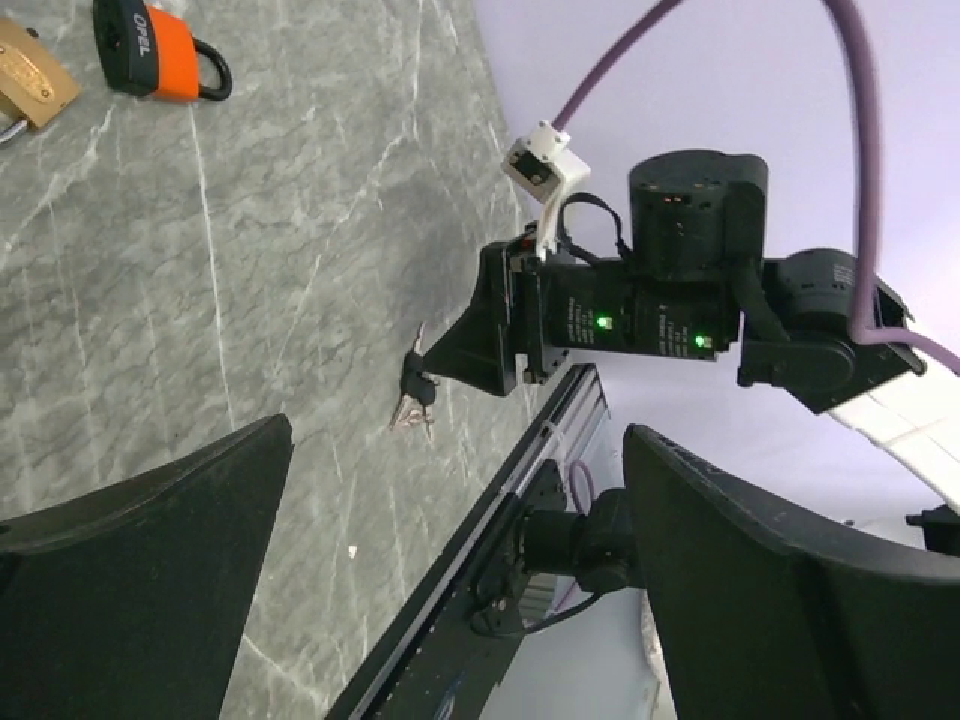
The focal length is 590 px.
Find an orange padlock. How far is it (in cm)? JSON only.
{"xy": [147, 48], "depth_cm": 28.9}
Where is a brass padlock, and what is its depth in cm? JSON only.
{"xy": [38, 89], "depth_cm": 25.8}
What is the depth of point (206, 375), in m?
0.330
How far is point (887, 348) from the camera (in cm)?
30.0
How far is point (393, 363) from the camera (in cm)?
46.6
